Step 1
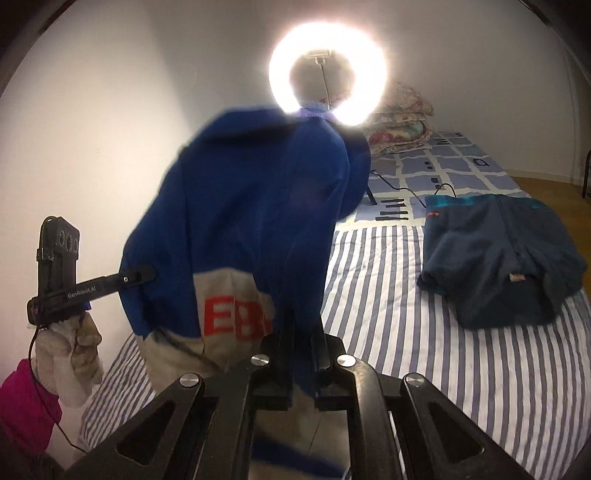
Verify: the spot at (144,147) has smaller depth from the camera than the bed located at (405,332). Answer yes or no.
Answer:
No.
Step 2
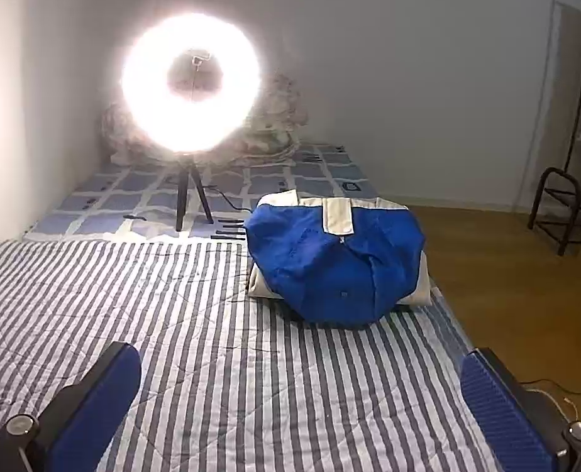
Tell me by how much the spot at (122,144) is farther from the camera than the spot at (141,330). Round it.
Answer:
~73cm.
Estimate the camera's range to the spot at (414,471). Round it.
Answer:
~36cm.
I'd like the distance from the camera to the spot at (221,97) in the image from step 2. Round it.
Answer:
~88cm.
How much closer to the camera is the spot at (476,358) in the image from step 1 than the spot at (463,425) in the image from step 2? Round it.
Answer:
21cm.
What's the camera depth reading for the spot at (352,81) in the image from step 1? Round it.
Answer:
~44cm.
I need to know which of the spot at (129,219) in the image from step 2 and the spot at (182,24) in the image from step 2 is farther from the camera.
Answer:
The spot at (129,219) in the image from step 2.
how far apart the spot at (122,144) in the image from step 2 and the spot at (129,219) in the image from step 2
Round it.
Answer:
~49cm.
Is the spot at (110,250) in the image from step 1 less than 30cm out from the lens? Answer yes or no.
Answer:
No.
